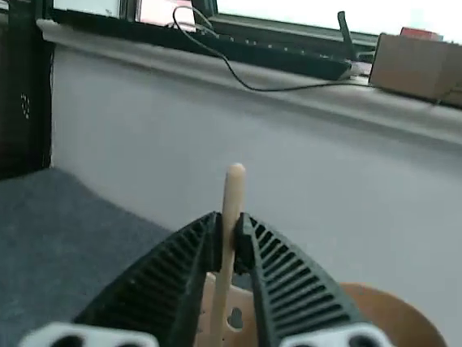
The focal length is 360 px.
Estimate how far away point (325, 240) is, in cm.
43.5
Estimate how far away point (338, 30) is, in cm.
67.6
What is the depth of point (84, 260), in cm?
46.4
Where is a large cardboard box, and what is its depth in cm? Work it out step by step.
Location: (461, 75)
Edges: (434, 100), (446, 42)
Span in the image = √((446 - 434)² + (100 - 42)²) = 59 px
Actual span ≈ 4.9 cm
Distance from the camera = focal length × actual span / span in the image = 360 × 4.9 / 59 = 29.9 cm
